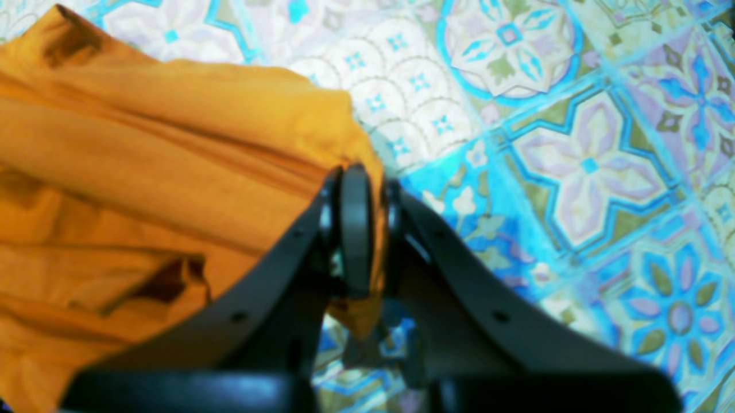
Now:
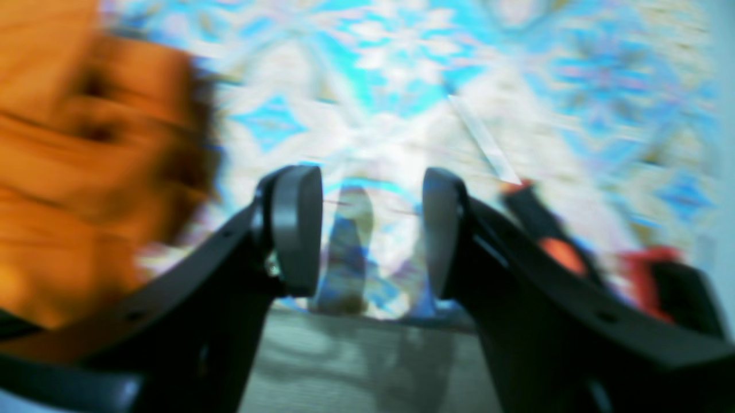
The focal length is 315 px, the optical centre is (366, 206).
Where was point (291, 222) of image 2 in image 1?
moved
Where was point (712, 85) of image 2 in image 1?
out of view
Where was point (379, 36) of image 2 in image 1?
hidden
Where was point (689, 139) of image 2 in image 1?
out of view
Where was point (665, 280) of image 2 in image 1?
out of view
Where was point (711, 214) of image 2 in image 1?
out of view
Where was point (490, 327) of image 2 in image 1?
on the gripper
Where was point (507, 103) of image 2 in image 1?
hidden
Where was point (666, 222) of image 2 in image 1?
out of view
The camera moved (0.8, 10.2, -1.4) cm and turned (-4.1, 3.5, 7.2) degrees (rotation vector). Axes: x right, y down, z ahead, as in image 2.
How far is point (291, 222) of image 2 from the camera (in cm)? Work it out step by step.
Same point in image 1: it moved, so can't triangulate
Estimated depth ≈ 8.1 cm
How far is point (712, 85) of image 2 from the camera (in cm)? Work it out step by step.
Same point in image 1: out of view, so can't triangulate
Estimated depth ≈ 19.8 cm
